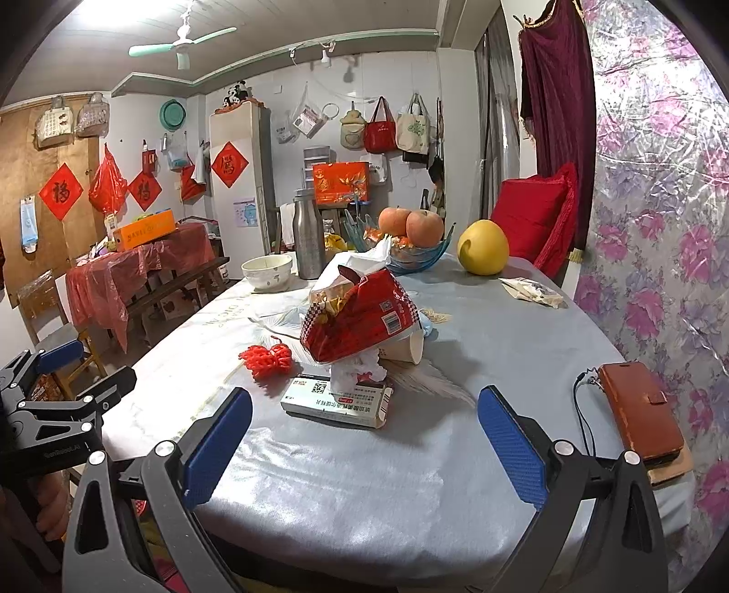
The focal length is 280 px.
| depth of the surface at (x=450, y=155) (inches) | 76.1 |
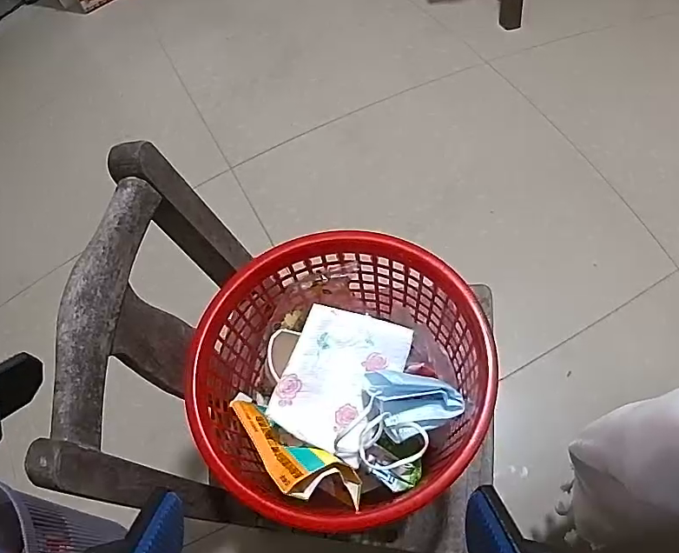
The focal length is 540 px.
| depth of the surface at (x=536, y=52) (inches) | 42.8 |
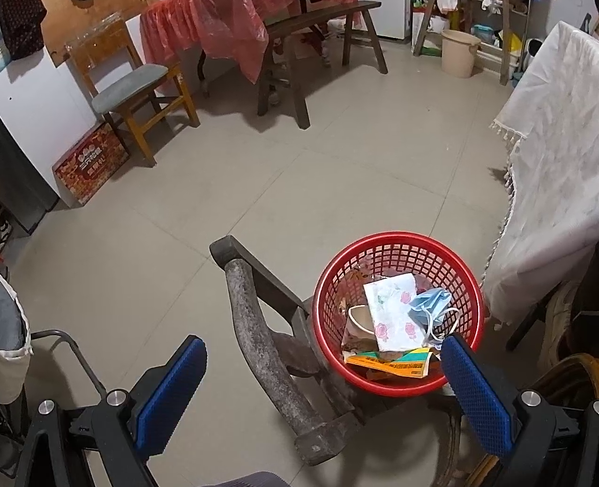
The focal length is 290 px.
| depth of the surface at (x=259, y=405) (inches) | 25.5 |
